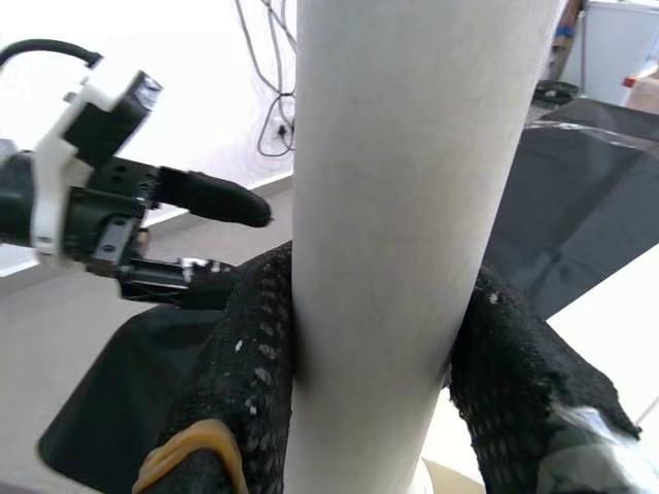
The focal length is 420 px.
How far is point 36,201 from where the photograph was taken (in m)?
0.201

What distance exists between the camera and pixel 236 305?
0.074m

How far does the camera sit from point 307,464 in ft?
0.306

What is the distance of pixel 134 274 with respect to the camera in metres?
0.206

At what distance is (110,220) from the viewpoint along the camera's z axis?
21.3cm

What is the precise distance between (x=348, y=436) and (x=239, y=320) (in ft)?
0.117

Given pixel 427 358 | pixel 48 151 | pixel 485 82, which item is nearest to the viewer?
pixel 485 82

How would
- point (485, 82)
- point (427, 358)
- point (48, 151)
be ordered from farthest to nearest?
point (48, 151) → point (427, 358) → point (485, 82)

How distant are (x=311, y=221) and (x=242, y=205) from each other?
0.710 ft

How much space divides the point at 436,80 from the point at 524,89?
0.045 feet

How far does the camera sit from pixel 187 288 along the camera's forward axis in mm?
195

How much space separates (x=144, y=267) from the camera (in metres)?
0.210

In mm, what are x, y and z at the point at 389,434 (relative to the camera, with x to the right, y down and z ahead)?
(12, 39, 83)

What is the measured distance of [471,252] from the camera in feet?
0.210

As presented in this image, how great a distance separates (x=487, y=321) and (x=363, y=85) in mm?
43

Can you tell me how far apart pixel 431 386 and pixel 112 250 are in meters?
0.182

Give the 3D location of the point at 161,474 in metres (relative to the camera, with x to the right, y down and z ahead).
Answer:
(-0.021, 0.029, 0.052)

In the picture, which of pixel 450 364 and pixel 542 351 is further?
pixel 450 364

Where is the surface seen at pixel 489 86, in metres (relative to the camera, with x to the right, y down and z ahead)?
(0.021, -0.020, 0.053)

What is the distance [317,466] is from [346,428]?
17 mm

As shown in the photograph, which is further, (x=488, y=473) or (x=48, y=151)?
(x=48, y=151)

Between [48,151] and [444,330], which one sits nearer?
[444,330]

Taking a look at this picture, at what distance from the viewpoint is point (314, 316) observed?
7.2cm
